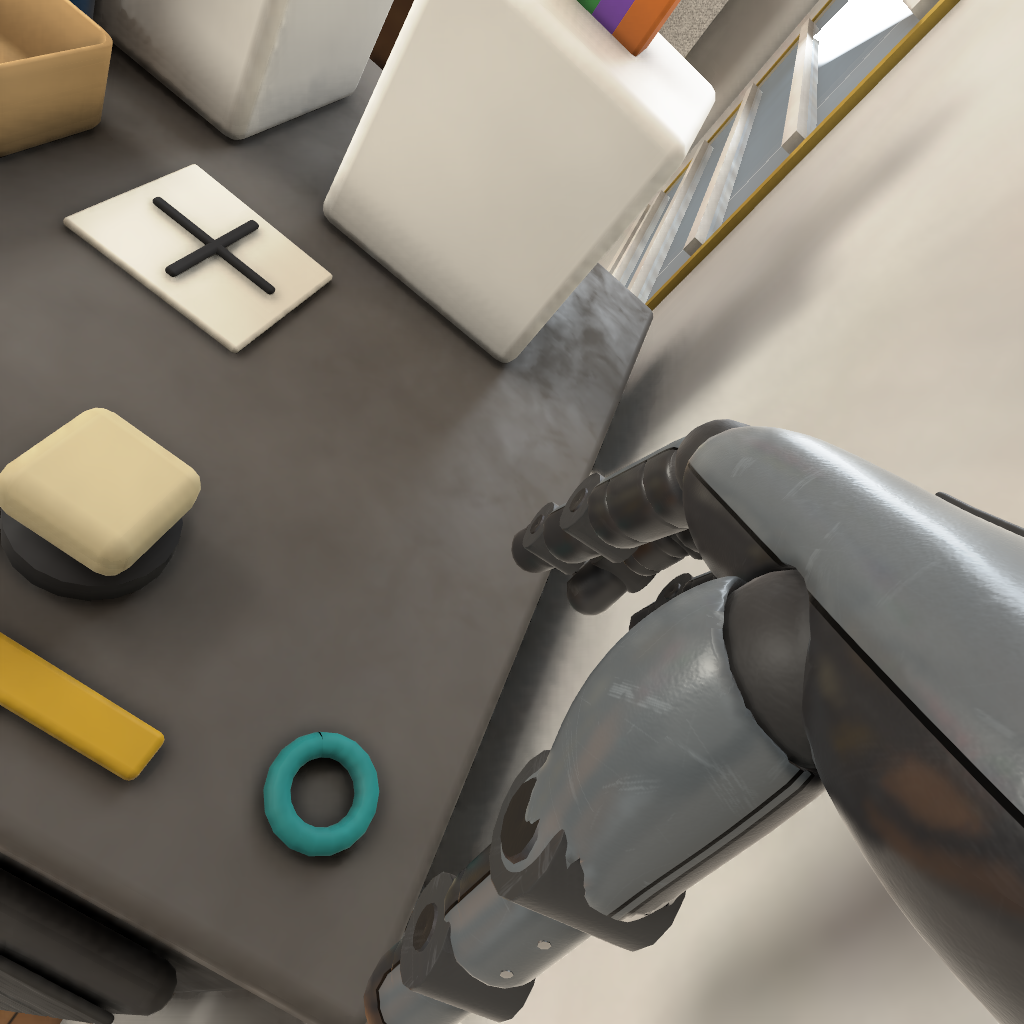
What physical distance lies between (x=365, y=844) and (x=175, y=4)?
0.455 meters

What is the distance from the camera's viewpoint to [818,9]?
63.59 inches

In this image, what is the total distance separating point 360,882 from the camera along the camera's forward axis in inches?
10.34

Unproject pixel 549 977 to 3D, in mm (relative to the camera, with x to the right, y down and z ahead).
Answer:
(13, 156, 229)

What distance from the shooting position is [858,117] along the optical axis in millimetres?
634

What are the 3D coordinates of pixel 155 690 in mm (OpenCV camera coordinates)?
(-133, 67, 256)

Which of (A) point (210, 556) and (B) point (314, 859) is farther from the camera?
(A) point (210, 556)

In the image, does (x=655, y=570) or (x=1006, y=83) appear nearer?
(x=655, y=570)

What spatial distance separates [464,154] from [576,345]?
0.190 m

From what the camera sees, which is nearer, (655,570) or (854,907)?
(854,907)

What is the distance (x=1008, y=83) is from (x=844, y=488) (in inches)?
18.09

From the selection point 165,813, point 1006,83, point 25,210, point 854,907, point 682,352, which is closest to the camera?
point 854,907

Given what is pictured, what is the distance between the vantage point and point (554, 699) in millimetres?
367

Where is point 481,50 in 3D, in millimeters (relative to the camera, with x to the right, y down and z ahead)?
(-16, -238, 354)

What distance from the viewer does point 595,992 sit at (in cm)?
20.8

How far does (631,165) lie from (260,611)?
293mm

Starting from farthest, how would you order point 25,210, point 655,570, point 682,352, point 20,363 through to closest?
point 682,352
point 25,210
point 20,363
point 655,570

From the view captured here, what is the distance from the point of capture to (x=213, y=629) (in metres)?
0.279

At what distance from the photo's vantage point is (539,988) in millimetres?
230

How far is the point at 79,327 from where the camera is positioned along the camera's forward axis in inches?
12.34

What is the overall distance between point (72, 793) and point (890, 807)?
0.832ft

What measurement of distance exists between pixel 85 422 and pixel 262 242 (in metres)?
0.197

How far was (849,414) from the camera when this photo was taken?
304 mm
